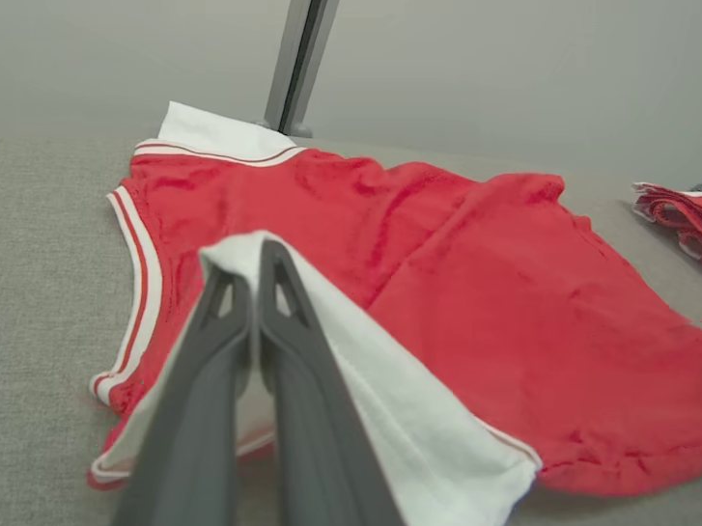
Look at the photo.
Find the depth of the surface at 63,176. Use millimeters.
It's roughly 311 millimeters from the lens.
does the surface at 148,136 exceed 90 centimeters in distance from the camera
no
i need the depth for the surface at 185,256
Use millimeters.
Close to 279 millimeters.
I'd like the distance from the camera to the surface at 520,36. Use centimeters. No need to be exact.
The depth is 80 centimeters.
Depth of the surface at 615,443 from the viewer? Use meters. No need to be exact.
Roughly 0.27 meters from the viewpoint.
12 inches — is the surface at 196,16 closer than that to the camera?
no
